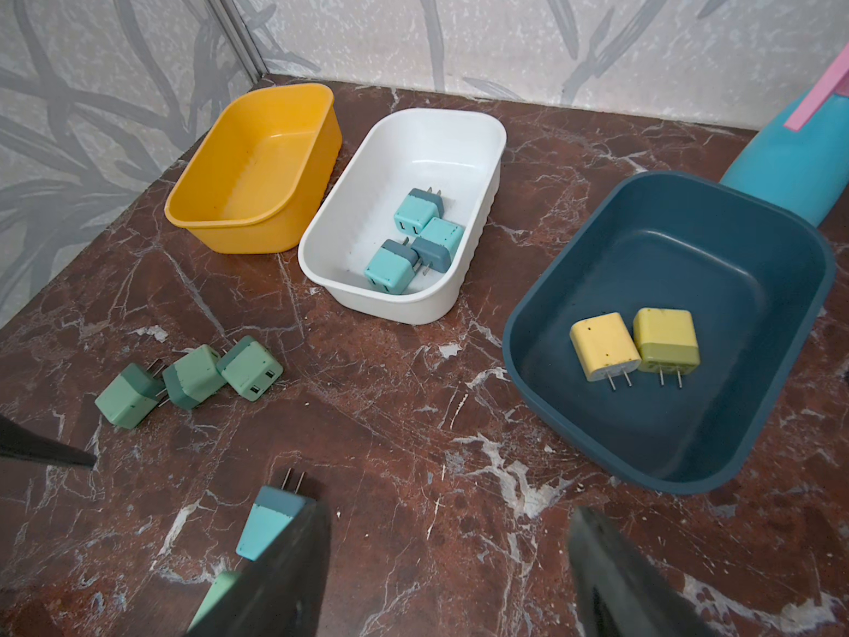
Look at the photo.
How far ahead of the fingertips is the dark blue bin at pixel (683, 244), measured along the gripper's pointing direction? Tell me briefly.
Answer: Around 291 millimeters forward.
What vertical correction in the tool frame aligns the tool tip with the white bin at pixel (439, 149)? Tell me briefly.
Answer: Estimate: 51 millimeters up.
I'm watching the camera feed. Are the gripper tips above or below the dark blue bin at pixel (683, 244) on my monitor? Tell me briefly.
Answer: In the frame, the gripper tips are below the dark blue bin at pixel (683, 244).
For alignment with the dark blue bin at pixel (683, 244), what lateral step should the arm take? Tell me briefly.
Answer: It comes to 230 millimeters to the right.
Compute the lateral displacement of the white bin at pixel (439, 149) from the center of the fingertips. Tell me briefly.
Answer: Approximately 14 millimeters to the left.
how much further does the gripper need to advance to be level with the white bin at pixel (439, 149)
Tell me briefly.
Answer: Still 443 millimeters.
